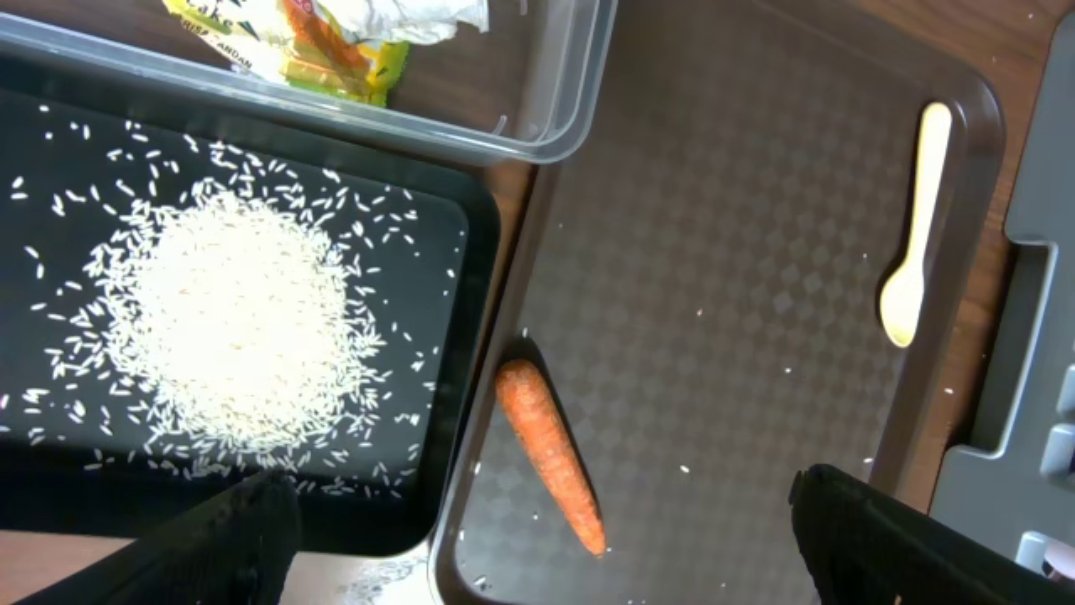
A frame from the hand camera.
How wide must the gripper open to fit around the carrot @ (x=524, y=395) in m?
0.023 meters
